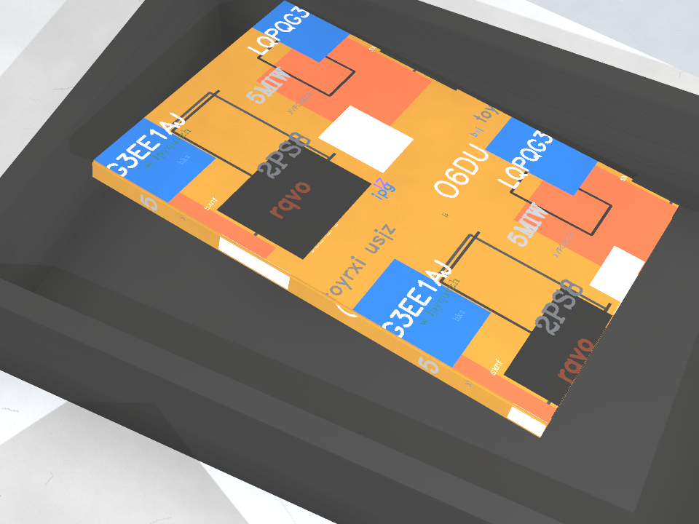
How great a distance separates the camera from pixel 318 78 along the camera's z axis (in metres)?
0.60

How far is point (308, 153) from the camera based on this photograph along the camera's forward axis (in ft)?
1.86

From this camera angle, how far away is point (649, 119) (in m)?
0.61

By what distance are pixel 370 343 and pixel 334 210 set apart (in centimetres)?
8.7

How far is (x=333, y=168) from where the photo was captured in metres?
0.56

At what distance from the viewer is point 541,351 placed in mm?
511

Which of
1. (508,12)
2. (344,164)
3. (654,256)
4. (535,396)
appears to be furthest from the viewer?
(508,12)

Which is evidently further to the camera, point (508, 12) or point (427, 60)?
point (508, 12)

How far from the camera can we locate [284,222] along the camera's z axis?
1.759 ft

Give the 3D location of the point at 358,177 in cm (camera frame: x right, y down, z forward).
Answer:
(0.4, -4.0, 56.2)

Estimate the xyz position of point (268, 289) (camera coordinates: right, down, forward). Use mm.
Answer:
(-42, 14, 618)

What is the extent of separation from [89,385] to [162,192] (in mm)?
98

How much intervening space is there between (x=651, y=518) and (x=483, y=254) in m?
0.15

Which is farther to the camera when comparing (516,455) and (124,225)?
(124,225)

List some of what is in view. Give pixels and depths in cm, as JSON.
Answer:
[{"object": "book", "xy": [397, 208], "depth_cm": 55.3}]

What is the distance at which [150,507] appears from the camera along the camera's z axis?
0.55 m

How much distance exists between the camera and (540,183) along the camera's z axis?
22.81 inches

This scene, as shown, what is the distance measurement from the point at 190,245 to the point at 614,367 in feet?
0.76
